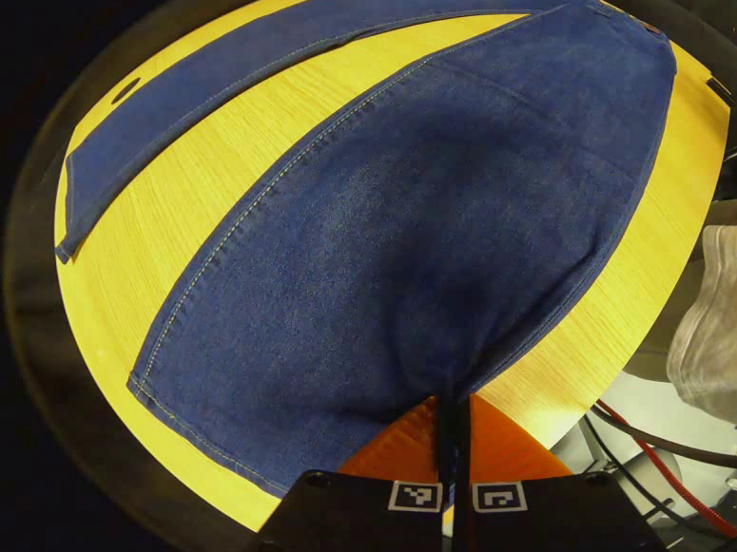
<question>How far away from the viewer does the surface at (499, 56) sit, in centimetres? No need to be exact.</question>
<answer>15 centimetres</answer>
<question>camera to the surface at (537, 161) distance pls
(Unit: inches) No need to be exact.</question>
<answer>5 inches</answer>
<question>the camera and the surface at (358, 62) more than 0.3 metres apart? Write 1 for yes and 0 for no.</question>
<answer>0</answer>
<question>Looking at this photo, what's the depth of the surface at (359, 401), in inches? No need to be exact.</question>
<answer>5 inches</answer>
